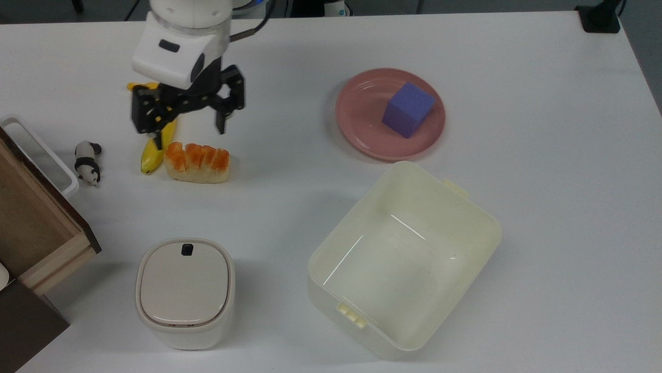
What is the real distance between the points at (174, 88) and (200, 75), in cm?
3.9
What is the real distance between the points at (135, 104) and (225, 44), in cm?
14.3
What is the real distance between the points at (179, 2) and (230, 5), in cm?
6.1
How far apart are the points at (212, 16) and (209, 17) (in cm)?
0.3
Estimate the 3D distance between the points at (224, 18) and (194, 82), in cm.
8.8
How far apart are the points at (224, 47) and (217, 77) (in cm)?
5.1
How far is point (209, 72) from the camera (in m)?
0.626
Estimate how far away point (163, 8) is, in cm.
54.9
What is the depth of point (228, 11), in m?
0.570
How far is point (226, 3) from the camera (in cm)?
56.0
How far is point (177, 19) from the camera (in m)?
0.551
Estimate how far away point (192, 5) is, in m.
0.538
